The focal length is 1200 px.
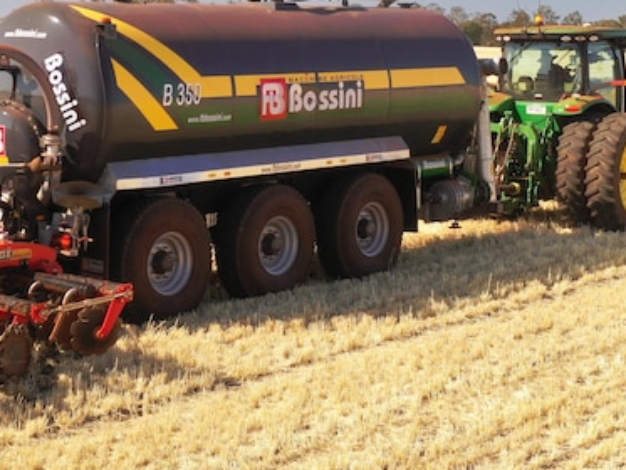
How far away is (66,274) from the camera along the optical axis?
8.90m

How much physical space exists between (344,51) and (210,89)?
1605 mm

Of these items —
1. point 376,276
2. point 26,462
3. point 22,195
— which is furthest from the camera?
point 376,276

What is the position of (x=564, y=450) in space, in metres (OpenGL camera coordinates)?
(1.32, -1.12, -6.37)

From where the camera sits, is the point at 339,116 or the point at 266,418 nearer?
the point at 266,418

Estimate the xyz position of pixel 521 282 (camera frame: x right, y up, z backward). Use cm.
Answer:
(179, -41, -1040)

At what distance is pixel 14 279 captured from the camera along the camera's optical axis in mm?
8596

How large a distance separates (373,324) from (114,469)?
327cm

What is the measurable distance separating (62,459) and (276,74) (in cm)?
451

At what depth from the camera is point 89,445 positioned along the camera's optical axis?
638cm

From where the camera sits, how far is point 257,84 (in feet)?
31.7

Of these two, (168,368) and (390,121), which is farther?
(390,121)

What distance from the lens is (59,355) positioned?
26.1 feet

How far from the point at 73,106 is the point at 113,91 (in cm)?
32

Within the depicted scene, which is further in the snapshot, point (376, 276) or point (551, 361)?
point (376, 276)

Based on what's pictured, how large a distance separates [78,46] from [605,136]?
607 centimetres

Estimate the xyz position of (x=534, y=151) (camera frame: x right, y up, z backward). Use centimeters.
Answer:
(240, 91, -1304)

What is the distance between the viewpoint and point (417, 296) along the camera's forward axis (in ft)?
32.7

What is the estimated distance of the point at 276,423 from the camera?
265 inches

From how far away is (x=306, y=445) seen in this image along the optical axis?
643 centimetres

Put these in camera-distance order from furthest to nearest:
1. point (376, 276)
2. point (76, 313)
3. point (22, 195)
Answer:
point (376, 276) > point (22, 195) > point (76, 313)

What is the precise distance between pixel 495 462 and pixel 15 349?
9.54 ft

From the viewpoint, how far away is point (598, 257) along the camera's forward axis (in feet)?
37.6
